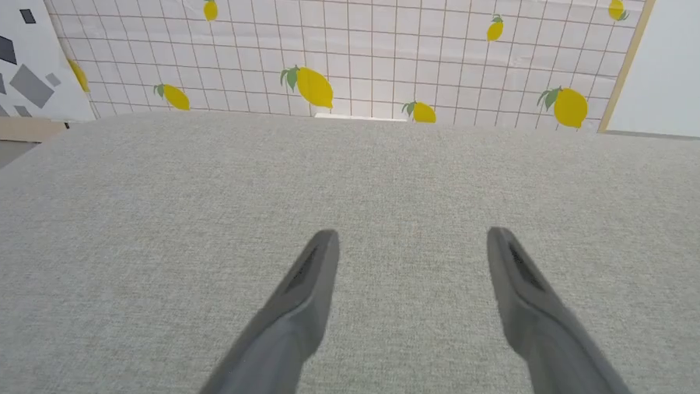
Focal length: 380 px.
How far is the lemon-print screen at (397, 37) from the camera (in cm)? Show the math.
Actual size: about 125.9 cm
Opposite edges: (58, 37), (639, 37)
Size in pixels = 639 - 58 = 581 px
Depth = focal length * actual size / size in pixels = 380 * 125.9 / 581 = 82.3 cm
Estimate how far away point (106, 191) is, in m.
0.267
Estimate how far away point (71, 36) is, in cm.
81.4
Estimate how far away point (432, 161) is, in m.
0.314
